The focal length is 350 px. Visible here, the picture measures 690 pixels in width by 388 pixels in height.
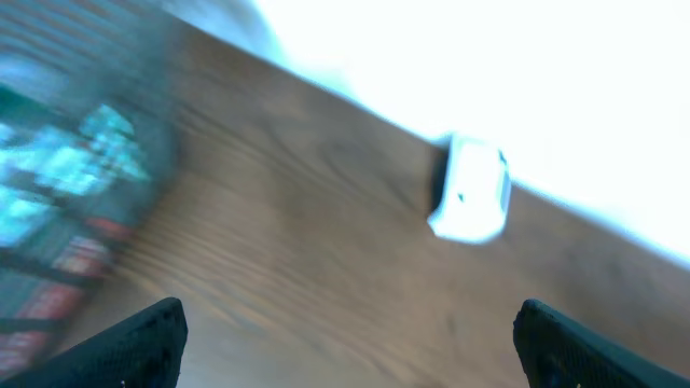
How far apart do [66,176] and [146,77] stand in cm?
14.6

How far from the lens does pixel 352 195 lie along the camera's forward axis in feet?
1.648

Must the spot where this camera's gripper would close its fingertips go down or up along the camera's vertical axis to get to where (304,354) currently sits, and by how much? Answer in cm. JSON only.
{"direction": "down", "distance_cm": 15.2}

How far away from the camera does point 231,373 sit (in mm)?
375

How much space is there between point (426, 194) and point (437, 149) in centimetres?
8.9

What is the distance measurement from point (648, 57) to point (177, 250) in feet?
1.796

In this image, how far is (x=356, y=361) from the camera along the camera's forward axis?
16.59 inches

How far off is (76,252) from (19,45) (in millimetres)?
232

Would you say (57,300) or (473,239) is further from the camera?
(473,239)

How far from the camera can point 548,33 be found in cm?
36.8

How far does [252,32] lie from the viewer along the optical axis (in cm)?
50.0

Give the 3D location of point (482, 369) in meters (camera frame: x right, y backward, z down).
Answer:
(0.182, -0.470, 0.236)

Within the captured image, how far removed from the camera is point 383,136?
1.834 feet

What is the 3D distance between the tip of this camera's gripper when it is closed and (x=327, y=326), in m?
0.354

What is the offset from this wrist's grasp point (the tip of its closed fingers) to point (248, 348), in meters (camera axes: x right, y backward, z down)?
(-0.110, -0.294, 0.139)

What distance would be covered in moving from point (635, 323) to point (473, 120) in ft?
1.497

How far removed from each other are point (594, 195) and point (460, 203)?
0.843ft

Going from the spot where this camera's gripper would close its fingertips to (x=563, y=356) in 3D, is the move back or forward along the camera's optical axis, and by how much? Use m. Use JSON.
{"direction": "back", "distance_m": 0.020}

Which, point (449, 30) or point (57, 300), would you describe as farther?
point (449, 30)

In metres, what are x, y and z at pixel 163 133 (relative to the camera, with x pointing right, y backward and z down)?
(-0.215, -0.406, -0.071)

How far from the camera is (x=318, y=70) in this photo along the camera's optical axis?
51.8 centimetres

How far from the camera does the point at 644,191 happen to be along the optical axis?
0.514 m

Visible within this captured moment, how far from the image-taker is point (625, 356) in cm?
6.5

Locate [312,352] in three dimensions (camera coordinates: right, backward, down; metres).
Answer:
(-0.042, -0.409, 0.186)

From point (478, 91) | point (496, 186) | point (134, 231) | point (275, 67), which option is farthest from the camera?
point (275, 67)

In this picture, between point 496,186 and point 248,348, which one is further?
point 496,186

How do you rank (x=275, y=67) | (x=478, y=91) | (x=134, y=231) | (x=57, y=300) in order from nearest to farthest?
(x=57, y=300) → (x=134, y=231) → (x=478, y=91) → (x=275, y=67)
